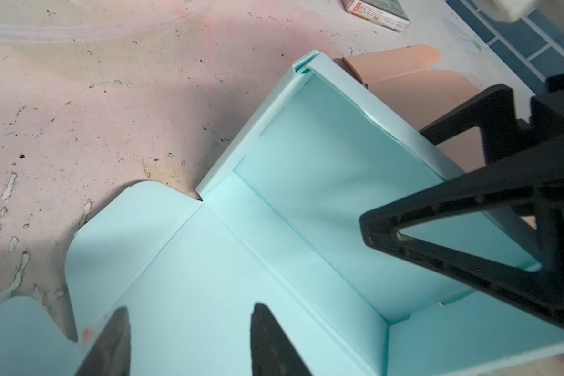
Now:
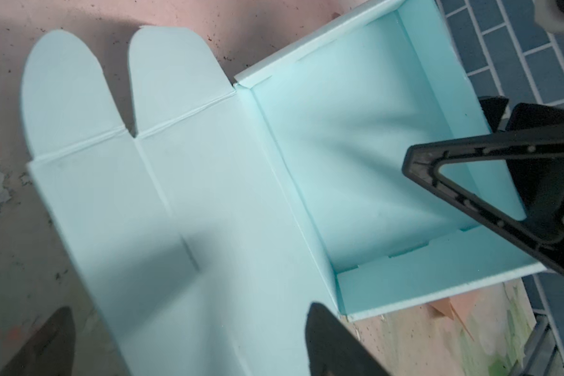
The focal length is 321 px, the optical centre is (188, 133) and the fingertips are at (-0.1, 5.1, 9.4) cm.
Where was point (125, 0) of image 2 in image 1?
[124, 123]
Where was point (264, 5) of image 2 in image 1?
[254, 81]
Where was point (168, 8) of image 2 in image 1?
[162, 116]
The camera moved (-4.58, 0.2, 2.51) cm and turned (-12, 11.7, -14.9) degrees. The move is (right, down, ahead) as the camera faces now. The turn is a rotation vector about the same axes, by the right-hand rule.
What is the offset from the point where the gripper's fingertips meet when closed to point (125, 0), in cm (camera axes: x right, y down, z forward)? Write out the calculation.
Same point in image 1: (124, 123)
Lens distortion: small
With the camera's turn undone = (124, 123) rotated by (12, -11.7, 14.9) degrees = (63, 25)
Shift in x = 63 - 125 = -62 px
Pixels from centre = 63 - 188 = -125 px
Depth = (focal length * move right - pixels from centre * move ahead) / shift = (321 * (-4.58) - (-125) * 2.51) / (-62) = (-1470.18 - (-313.75)) / (-62) = -1156.43 / (-62) = 18.7 cm
Right of the camera ≈ -3.7 cm
Down from the camera ≈ -7.3 cm
Offset = (right, down, depth) - fingertips = (-3.7, -7.3, 18.7) - (-0.1, 5.1, 9.4) = (-3.6, -12.4, 9.3) cm
If I closed now, would that point be between the fingertips? no
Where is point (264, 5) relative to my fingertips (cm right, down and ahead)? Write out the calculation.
Same point in image 1: (254, 81)
Lens distortion: small
With the camera's turn undone = (254, 81) rotated by (12, -11.7, 14.9) degrees = (210, 23)
Shift in x = 210 - 264 = -54 px
Pixels from centre = 210 - 188 = 22 px
Depth = (focal length * move right - pixels from centre * move ahead) / shift = (321 * (-4.58) - 22 * 2.51) / (-54) = (-1470.18 - 55.22) / (-54) = -1525.4 / (-54) = 28.2 cm
Right of the camera ≈ 6.7 cm
Down from the camera ≈ -10.5 cm
Offset = (right, down, depth) - fingertips = (6.7, -10.5, 28.2) - (-0.1, 5.1, 9.4) = (6.8, -15.6, 18.8) cm
If I closed now, would that point be between the fingertips? no
